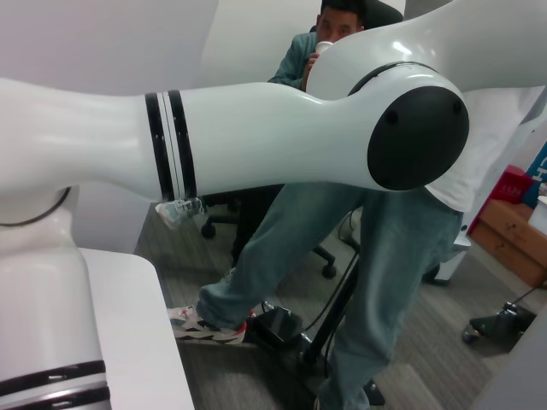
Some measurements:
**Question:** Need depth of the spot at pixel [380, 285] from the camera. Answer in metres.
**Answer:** 1.249

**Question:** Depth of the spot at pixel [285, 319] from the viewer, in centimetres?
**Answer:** 177.2

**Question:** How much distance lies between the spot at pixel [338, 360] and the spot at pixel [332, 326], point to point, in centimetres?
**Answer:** 21.5

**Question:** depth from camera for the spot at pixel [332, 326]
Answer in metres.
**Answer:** 1.582

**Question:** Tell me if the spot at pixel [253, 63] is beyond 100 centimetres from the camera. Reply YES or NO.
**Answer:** YES

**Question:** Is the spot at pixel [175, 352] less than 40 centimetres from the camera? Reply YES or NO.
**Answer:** NO

